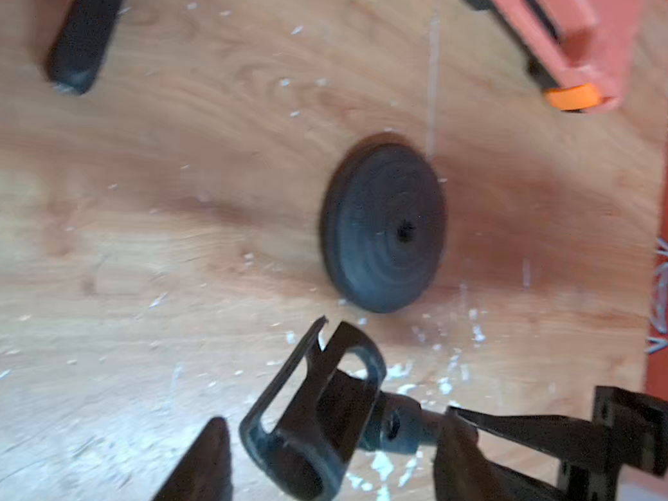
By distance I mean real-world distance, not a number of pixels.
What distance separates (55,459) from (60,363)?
0.041 m

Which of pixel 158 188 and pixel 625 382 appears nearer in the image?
pixel 158 188

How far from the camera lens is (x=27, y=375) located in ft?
0.644

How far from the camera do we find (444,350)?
375mm

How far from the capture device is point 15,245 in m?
0.186

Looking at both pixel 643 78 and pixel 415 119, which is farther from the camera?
pixel 643 78

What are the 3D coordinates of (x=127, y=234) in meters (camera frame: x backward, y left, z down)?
(-0.212, 0.101, -0.008)

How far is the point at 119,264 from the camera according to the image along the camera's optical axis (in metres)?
0.211

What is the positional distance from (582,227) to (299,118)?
40.3 centimetres

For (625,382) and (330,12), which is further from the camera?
(625,382)

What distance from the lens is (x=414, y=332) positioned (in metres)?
0.351

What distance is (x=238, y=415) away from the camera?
0.263 m

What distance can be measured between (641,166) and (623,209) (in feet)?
0.273

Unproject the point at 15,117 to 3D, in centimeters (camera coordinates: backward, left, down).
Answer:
(-17.7, 13.5, -5.3)

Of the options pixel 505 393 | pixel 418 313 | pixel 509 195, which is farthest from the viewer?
pixel 505 393

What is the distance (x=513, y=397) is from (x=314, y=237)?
290 millimetres

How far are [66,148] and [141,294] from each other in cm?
7.4

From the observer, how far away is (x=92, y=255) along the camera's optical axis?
0.203 meters

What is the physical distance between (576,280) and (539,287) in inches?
3.27

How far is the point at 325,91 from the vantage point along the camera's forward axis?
0.271 m

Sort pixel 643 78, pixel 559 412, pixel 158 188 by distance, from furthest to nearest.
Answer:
pixel 643 78
pixel 559 412
pixel 158 188

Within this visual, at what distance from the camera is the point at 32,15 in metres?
0.175

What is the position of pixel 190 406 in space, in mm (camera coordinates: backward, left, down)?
(-244, 77, 77)
